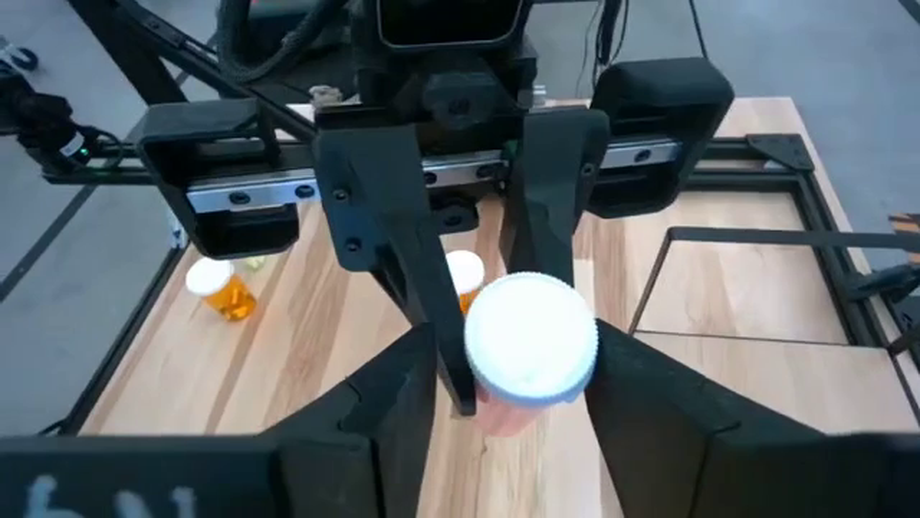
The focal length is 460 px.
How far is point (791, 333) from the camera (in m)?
0.427
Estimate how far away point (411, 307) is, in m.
0.126
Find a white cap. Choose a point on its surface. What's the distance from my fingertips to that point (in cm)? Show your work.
Where the fingertips would meet: at (509, 340), depth ≈ 10.9 cm
White cap: at (209, 274), depth ≈ 46.4 cm
Ahead = object depth - fingertip depth = 46.4 - 10.9 = 35.5 cm
Right of the fingertips ≈ -26.9 cm
Down from the fingertips ≈ -0.6 cm
Straight-line distance = sqrt(ahead^2 + right^2 + down^2) = sqrt(35.5^2 + (-26.9)^2 + (-0.6)^2) = 44.5 cm
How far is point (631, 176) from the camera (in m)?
0.190
